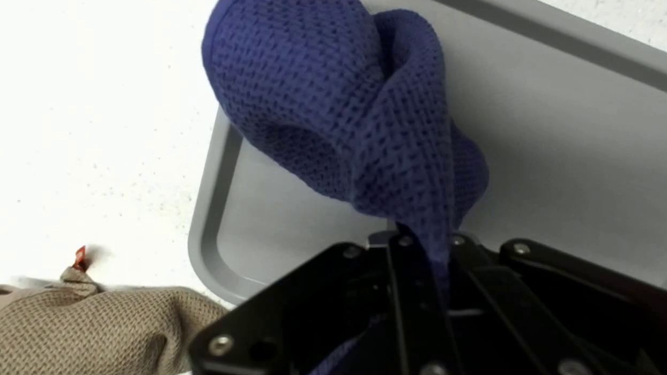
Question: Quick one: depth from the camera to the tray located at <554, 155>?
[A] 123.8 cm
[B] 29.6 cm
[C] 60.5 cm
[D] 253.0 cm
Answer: [B]

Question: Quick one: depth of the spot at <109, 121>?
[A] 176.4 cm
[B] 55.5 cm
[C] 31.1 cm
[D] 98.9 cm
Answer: [C]

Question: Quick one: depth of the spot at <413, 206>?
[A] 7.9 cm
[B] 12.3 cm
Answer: [B]

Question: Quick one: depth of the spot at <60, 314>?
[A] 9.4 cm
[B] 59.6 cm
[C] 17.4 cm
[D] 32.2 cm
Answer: [D]

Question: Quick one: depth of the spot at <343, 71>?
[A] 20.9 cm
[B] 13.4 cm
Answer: [B]

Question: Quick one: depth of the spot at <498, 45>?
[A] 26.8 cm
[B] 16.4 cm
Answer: [A]

